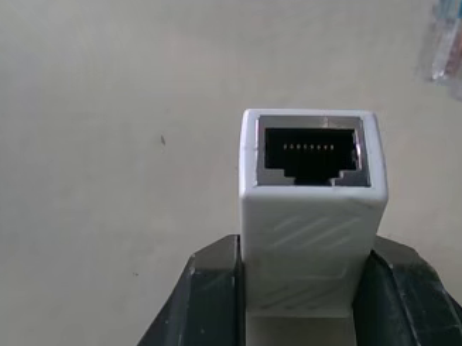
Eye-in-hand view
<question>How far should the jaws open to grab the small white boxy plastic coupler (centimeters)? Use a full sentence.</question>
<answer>Side to side, the width of the small white boxy plastic coupler is about 2.0 cm.</answer>
